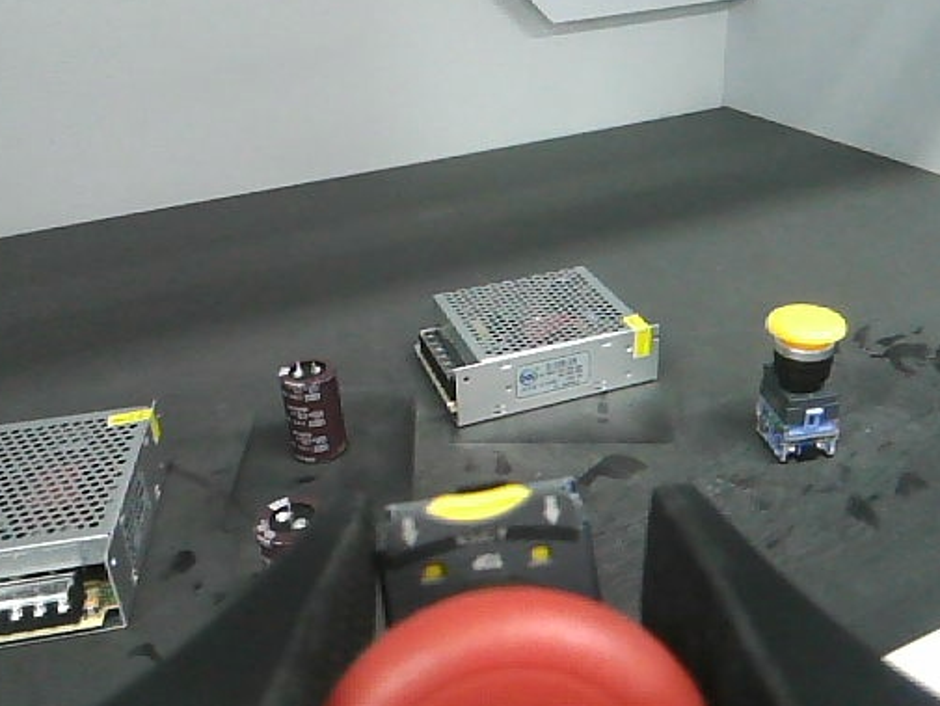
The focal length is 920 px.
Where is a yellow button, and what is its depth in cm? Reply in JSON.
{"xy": [805, 325], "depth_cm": 46.5}
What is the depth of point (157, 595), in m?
0.424
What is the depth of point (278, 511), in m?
0.393
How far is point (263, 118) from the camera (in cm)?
90.8
